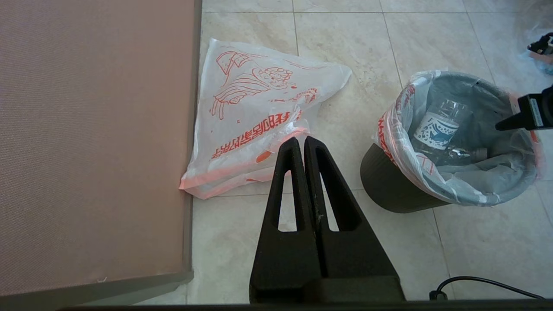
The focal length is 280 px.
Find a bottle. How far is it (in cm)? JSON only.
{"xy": [446, 115], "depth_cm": 54.5}
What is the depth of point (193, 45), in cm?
76.0
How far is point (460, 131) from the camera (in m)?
0.559
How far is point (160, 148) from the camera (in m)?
0.467
